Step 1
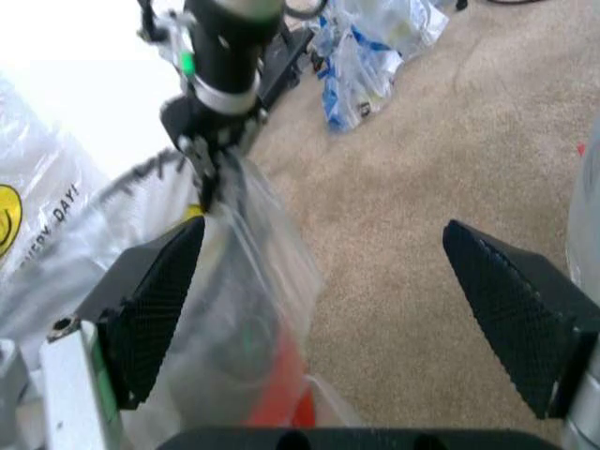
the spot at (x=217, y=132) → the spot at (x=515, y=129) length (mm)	521
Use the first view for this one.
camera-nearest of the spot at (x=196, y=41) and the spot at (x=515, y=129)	spot at (x=196, y=41)
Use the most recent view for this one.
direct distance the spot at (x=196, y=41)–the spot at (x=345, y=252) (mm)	418
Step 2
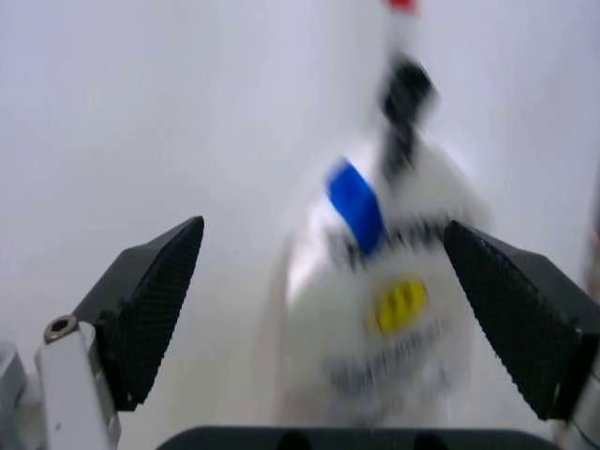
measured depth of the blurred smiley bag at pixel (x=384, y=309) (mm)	454
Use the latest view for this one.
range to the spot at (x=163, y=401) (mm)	403
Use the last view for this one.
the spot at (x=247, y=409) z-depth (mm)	443
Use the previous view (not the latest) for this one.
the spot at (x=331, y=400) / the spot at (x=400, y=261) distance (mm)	199
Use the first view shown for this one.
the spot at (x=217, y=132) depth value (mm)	247
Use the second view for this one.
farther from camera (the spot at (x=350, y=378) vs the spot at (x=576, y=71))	spot at (x=576, y=71)
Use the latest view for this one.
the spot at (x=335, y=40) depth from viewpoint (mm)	392
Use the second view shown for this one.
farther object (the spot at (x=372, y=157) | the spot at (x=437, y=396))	spot at (x=437, y=396)
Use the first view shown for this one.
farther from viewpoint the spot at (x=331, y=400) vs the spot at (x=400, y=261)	spot at (x=400, y=261)
